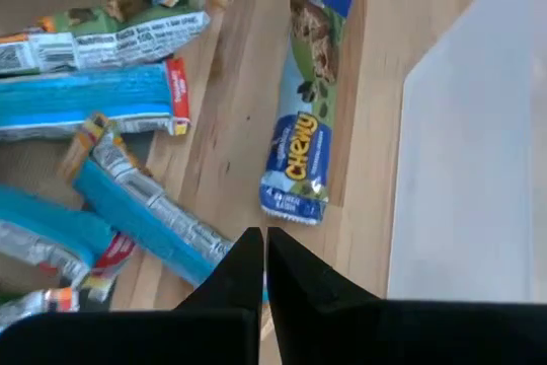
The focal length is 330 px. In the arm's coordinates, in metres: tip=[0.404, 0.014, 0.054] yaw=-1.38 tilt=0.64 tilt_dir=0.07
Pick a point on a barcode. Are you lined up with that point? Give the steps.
Barcode: pixel (4, 52)
Spot straight below the gripper: (241, 252)
Error right in the picture ≈ -0.111 m
Error up in the picture ≈ 0.086 m
Picture right, in the arm's axes = (cos(yaw), sin(yaw)) = (cos(-1.38), sin(-1.38)) = (0.190, -0.982)
Picture up, in the arm's axes = (-sin(yaw), cos(yaw)) = (0.982, 0.190)
Move = error right × picture right + error up × picture up = -0.111 × (0.190, -0.982) + 0.086 × (0.982, 0.190) = (0.063, 0.125) m
New position = tip + move = (0.404, 0.014) + (0.063, 0.125) = (0.467, 0.139) m
Distance to move = √(0.063² + 0.125²) = 0.140 m
Lined up (within 0.02 m)? 0.140 ≥ 0.02, so no
